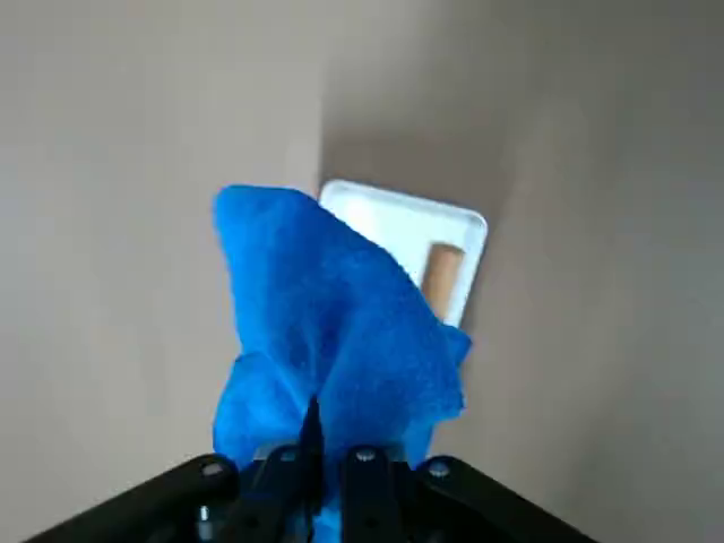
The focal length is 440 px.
The distance from the camera to the spot at pixel 15,279 is 14.0 inches.
The camera sees the spot at pixel 263,442 at a depth of 5.7 inches.
The distance between the camera and the spot at pixel 169,295 comes out to 13.2 inches.
Relative to the camera, the spot at pixel 546,192 sits at a depth of 10.3 inches.
